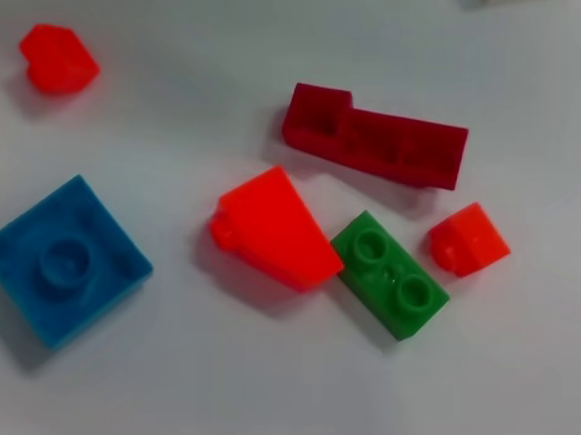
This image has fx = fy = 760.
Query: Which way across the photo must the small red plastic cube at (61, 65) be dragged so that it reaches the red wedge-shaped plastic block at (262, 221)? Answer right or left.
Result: right
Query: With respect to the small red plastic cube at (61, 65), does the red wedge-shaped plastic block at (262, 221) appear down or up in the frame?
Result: down
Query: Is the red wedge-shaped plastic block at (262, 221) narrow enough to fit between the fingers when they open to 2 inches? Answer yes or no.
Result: yes
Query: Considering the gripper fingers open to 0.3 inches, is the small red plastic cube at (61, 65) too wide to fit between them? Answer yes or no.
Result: yes
